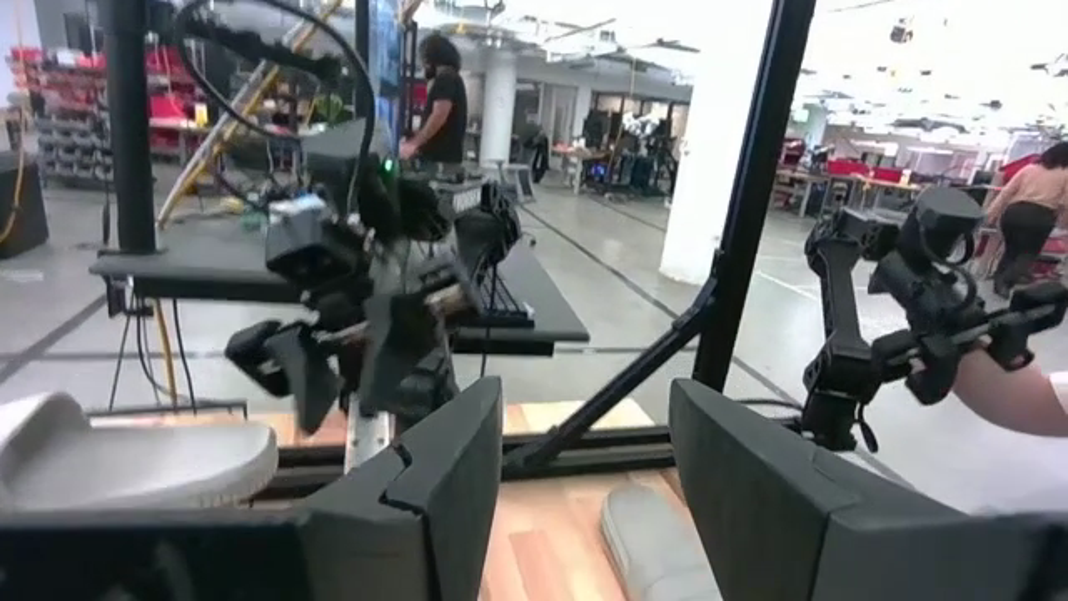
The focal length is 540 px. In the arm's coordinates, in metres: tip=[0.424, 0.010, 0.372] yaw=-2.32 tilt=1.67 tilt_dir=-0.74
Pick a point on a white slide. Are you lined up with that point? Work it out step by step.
White slide: at (75, 466)
Where the gripper would land if lowered vertically: below the image
Error right in the image ≈ -0.305 m
Error up in the image ≈ 0.211 m
Image right, in the arm's axes = (cos(yaw), sin(yaw)) = (cos(-2.32), sin(-2.32)) = (-0.681, -0.732)
Image up, in the arm's axes = (-sin(yaw), cos(yaw)) = (0.732, -0.681)
Move = error right × image right + error up × image up = -0.305 × (-0.681, -0.732) + 0.211 × (0.732, -0.681) = (0.362, 0.080) m
Target = tip + move = (0.424, 0.010) + (0.362, 0.080) = (0.786, 0.090) m
Length of the move = √(0.362² + 0.080²) = 0.371 m
Lined up (within 0.02 m)? 0.371 ≥ 0.02, so no
